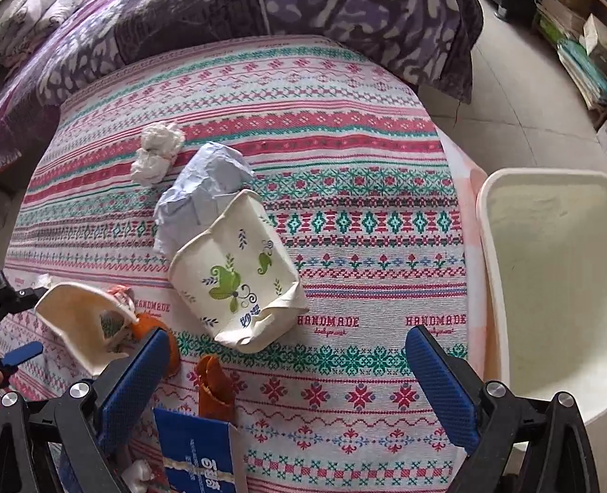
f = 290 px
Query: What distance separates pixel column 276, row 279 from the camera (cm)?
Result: 16.6cm
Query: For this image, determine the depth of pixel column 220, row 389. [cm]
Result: 16.0cm
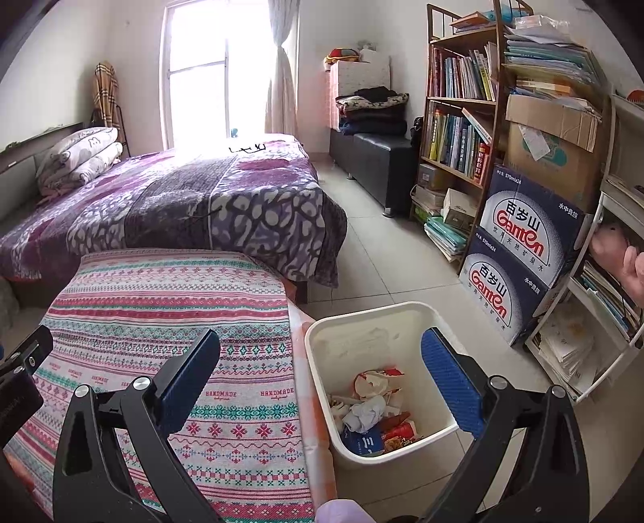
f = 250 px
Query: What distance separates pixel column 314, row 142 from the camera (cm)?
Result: 230.3cm
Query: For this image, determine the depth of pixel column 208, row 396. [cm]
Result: 24.6cm
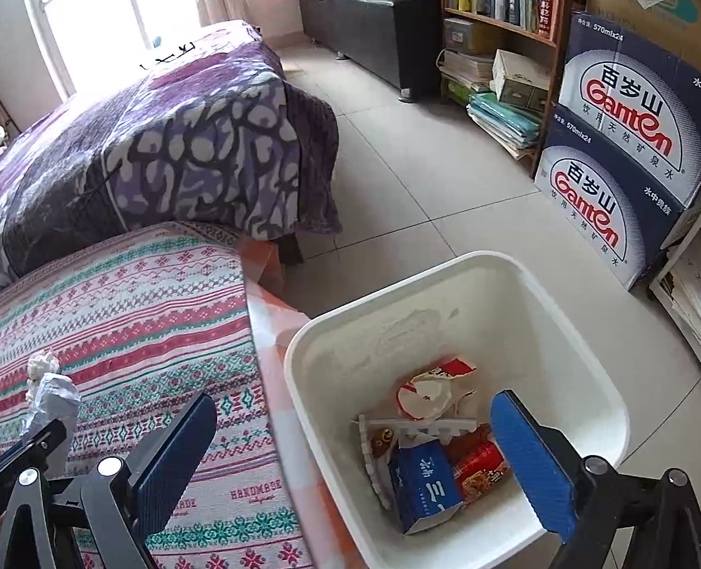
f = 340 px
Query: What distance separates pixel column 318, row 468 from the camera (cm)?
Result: 19.8cm
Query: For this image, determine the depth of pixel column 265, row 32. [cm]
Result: 173.3cm
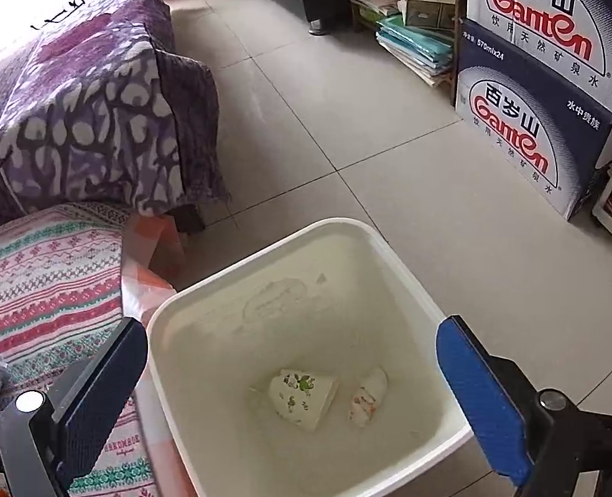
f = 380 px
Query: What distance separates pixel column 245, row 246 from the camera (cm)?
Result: 66.8cm
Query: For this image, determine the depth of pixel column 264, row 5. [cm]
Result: 130.8cm
